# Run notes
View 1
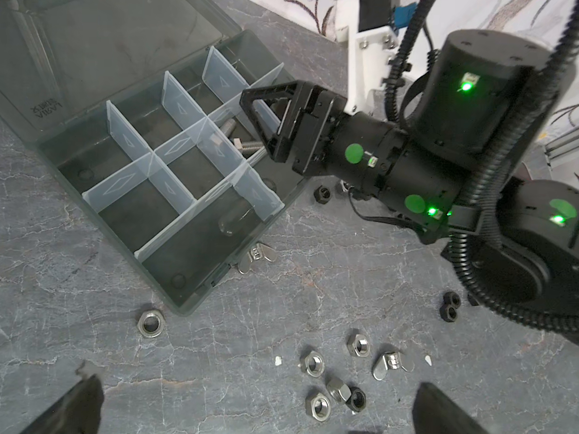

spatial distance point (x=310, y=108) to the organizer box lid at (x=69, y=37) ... 30.9 cm
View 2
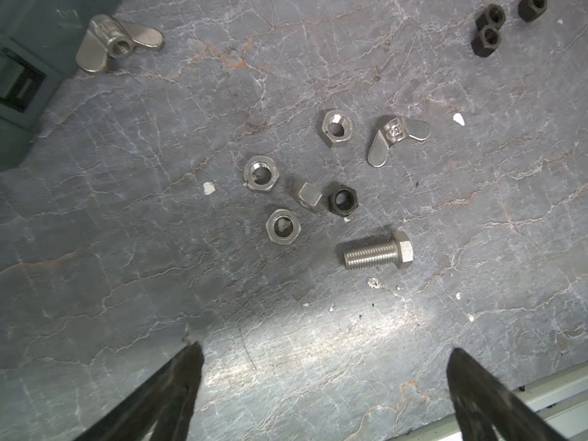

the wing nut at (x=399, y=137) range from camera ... 18.6 cm
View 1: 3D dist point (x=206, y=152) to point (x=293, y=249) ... 15.5 cm
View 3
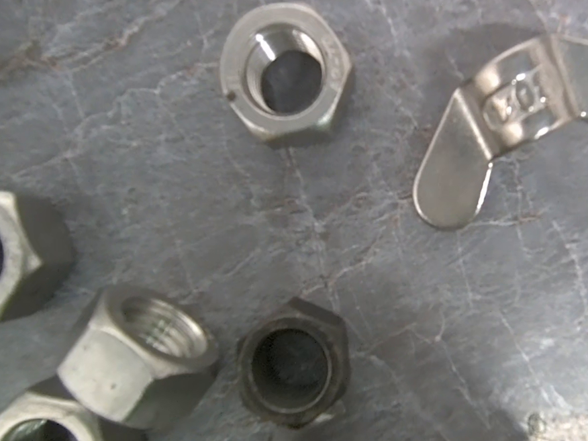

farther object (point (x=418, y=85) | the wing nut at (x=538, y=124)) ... point (x=418, y=85)
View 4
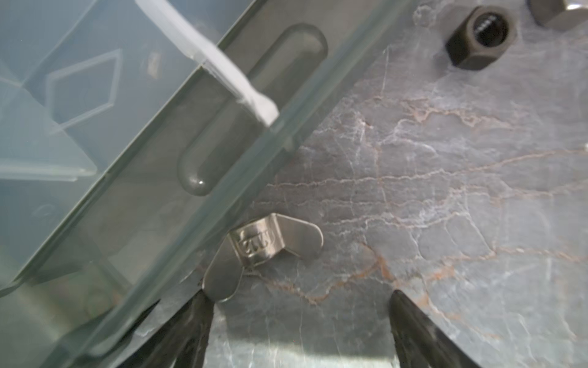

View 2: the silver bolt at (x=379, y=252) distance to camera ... 17.8 cm
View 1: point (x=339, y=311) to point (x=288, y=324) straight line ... 7.2 cm
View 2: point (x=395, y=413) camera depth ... 18.5 cm
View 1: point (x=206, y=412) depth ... 29.4 cm
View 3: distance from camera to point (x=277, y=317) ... 9.0 cm
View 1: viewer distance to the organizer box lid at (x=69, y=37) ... 34.1 cm
